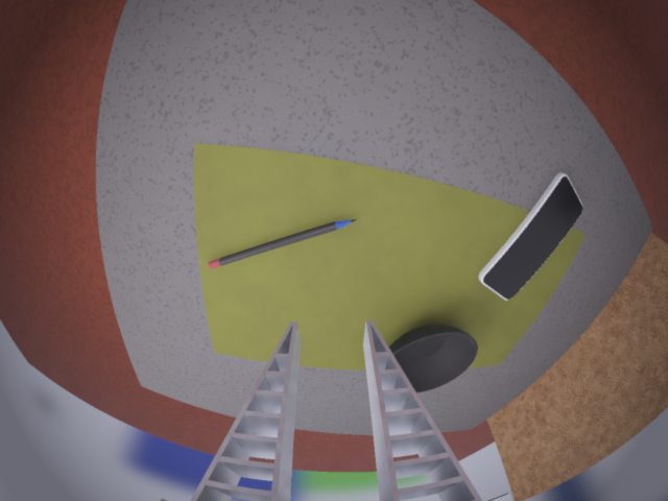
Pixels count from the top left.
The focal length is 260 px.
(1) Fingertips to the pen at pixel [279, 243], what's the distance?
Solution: 117 mm away.
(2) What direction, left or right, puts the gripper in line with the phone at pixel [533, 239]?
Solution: I'd say right.
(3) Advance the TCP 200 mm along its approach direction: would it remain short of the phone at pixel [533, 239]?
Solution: No.
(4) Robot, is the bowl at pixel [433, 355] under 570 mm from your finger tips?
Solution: Yes.
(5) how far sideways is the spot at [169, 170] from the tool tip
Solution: About 134 mm left, I think.
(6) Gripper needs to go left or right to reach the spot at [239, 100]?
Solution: The spot at [239, 100]? left.
